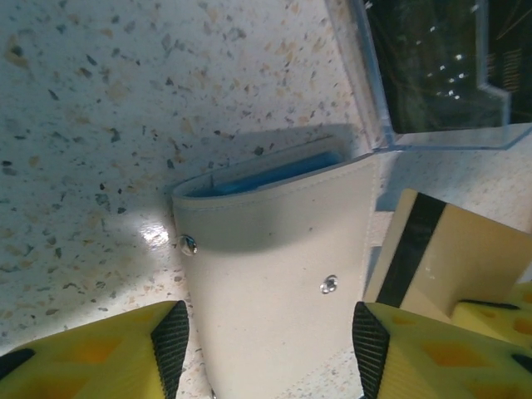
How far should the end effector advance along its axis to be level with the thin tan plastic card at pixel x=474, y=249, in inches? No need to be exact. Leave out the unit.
2
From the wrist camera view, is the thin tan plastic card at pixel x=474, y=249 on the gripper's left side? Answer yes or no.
no
